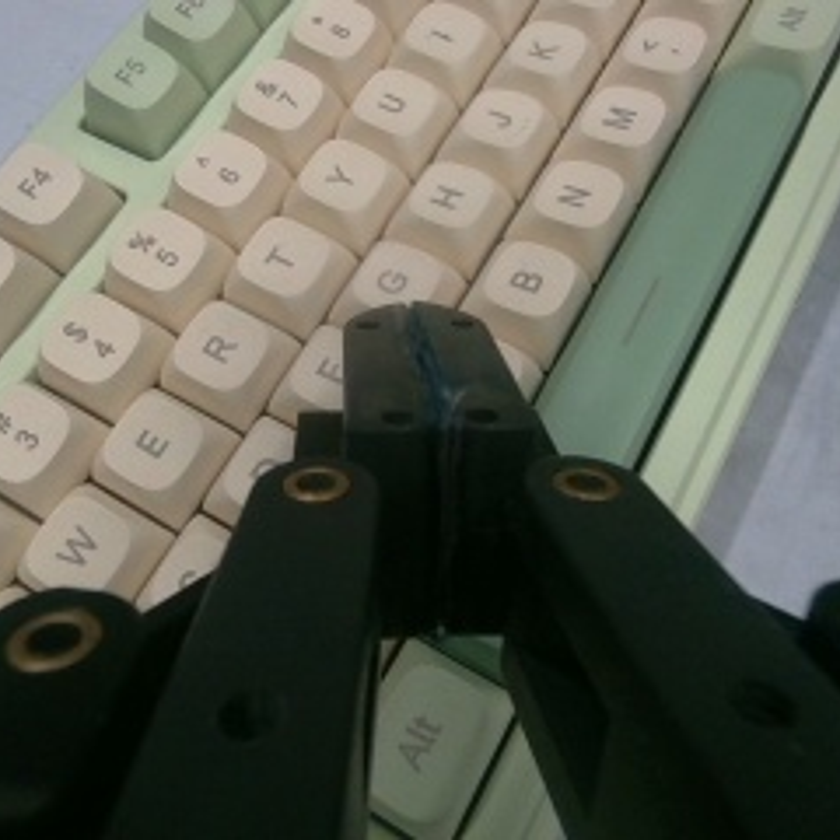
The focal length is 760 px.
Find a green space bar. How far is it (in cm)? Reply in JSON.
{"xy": [617, 372], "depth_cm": 11.5}
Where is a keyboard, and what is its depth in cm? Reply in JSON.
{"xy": [554, 166], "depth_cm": 13.5}
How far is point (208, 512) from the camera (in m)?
0.116
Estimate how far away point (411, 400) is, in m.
0.089
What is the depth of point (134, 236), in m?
0.128
